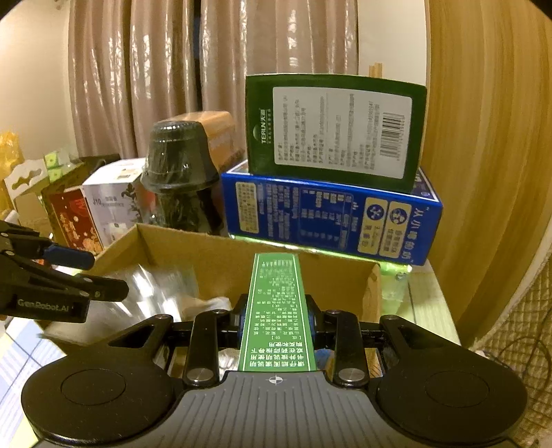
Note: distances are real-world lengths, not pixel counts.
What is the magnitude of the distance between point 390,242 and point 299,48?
1101 millimetres

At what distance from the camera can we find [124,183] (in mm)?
356

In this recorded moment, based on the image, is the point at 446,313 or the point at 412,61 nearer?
the point at 446,313

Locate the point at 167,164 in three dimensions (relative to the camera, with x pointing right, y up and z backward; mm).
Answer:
(-140, 95, -306)

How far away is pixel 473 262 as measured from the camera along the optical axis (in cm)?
52.2

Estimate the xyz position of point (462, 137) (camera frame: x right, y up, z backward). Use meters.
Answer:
(0.367, 0.197, -0.381)

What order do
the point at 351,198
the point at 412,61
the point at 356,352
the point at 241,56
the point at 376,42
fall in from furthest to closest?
the point at 241,56 → the point at 376,42 → the point at 412,61 → the point at 351,198 → the point at 356,352

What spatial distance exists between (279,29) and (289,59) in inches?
7.23

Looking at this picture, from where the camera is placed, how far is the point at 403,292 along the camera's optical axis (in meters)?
0.318

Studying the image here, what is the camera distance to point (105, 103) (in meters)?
1.220

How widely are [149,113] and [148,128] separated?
94 millimetres

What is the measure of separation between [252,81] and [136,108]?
1329mm

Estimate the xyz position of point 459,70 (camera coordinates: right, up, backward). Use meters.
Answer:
(0.344, 0.312, -0.311)

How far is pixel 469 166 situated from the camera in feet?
1.332

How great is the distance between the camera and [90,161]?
121.1cm

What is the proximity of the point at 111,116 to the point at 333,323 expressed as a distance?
1.710 meters

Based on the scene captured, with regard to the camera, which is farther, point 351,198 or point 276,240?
point 276,240

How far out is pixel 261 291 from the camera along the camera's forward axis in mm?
110

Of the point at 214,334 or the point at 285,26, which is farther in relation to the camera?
the point at 285,26

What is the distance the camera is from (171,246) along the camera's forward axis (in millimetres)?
339

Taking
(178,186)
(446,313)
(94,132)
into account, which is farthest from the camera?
(94,132)

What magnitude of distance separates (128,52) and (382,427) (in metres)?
1.714

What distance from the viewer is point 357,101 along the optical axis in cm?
23.1
